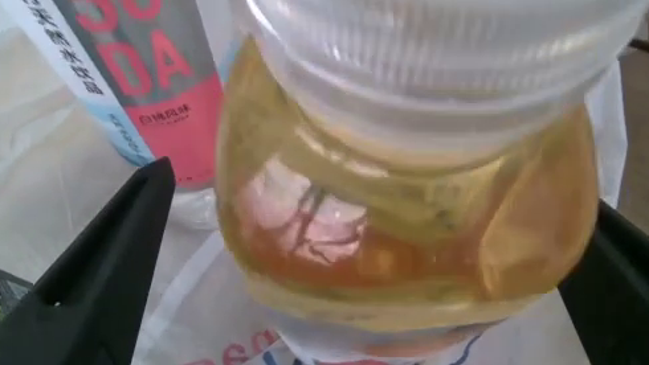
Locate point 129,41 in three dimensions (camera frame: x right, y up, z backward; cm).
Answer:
(-4.8, 3.4, -10.3)

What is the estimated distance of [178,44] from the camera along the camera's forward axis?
0.112m

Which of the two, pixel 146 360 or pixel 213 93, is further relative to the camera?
pixel 146 360

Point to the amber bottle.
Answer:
(401, 233)

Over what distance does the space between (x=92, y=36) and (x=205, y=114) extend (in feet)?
0.144

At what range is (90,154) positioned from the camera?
217mm

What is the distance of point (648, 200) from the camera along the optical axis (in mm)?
215

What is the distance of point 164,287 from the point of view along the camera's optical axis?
0.641 feet

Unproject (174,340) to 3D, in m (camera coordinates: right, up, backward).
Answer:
(-0.066, -0.069, -0.184)

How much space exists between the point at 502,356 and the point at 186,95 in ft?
0.515

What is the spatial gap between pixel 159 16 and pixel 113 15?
11mm

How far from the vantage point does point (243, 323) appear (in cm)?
18.8

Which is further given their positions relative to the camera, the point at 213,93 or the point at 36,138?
the point at 36,138

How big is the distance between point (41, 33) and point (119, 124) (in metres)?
0.036

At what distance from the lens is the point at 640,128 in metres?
0.231

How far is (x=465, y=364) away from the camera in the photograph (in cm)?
17.5

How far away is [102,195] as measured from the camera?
21.2 cm
